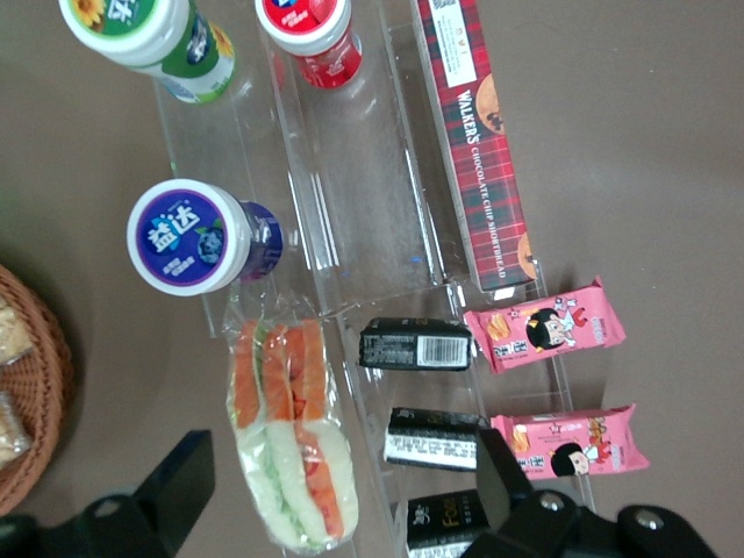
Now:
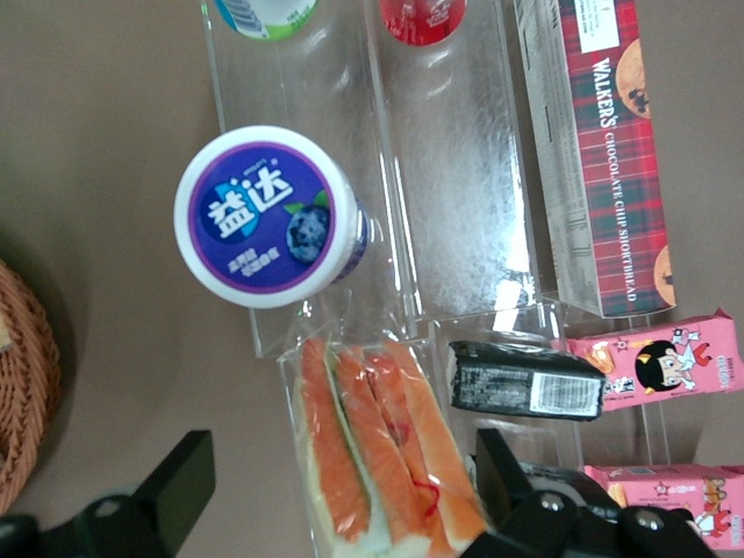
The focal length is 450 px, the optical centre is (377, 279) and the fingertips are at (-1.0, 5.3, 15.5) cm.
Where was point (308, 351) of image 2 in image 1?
[245, 329]
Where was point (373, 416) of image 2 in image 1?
[278, 366]
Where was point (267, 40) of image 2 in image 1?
[200, 102]
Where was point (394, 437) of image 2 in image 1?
[288, 377]
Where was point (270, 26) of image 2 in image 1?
[199, 94]
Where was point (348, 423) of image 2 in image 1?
[259, 371]
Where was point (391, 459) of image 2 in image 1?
[280, 387]
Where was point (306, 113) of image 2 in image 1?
[234, 152]
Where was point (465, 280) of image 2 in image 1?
[379, 270]
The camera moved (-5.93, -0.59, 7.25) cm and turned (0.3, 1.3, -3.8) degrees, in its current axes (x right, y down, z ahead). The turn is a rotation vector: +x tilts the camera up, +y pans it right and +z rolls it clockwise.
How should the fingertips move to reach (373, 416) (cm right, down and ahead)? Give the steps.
In image 1: (278, 366)
Lens distortion: small
Corrected for the turn = (278, 366) rotated by (-0.3, -1.3, 3.8) degrees = (261, 362)
Shift in x = 261 - 373 = -112 px
Pixels from centre = 261 - 377 = -116 px
Depth = (focal length · move right - pixels from centre · move ahead) / shift = (450 · (-5.93) - (-116) · 7.25) / (-112) = (-2668.5 - (-841)) / (-112) = -1827.5 / (-112) = 16.3 cm
Right of the camera = (x - centre x) · depth / focal length = (373 - 377) · 16.3 / 450 = -0.1 cm
Down from the camera = (y - centre y) · depth / focal length = (416 - 279) · 16.3 / 450 = 5.0 cm
From the fingertips = (right, down, depth) - fingertips = (-0.1, 5.0, 16.3) - (-1.0, 5.3, 15.5) = (0.9, -0.3, 0.8) cm
Between the fingers? maybe
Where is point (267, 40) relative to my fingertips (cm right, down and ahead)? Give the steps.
In image 1: (200, 102)
Lens distortion: small
Corrected for the turn = (200, 102) rotated by (-0.3, -1.3, 3.8) degrees = (201, 91)
Shift in x = 201 - 267 = -66 px
Pixels from centre = 201 - 377 = -176 px
Depth = (focal length · move right - pixels from centre · move ahead) / shift = (450 · (-5.93) - (-176) · 7.25) / (-66) = (-2668.5 - (-1276)) / (-66) = -1392.5 / (-66) = 21.1 cm
Right of the camera ≈ -5.2 cm
Down from the camera ≈ -11.4 cm
From the fingertips = (right, down, depth) - fingertips = (-5.2, -11.4, 21.1) - (-1.0, 5.3, 15.5) = (-4.2, -16.7, 5.6) cm
Between the fingers? no
